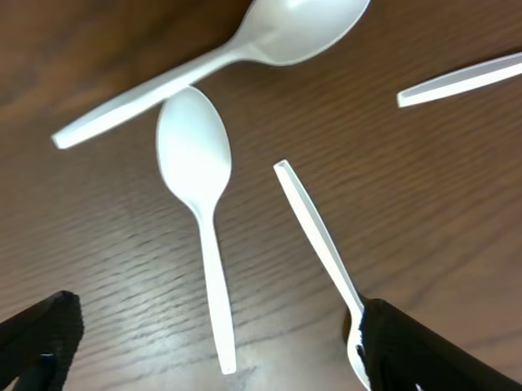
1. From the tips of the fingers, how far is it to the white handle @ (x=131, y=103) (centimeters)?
12.4
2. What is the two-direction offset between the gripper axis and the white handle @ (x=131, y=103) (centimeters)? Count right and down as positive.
(-4.5, -3.9)
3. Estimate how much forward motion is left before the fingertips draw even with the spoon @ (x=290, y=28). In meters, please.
0.114
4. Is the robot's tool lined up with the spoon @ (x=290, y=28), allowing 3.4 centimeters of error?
No
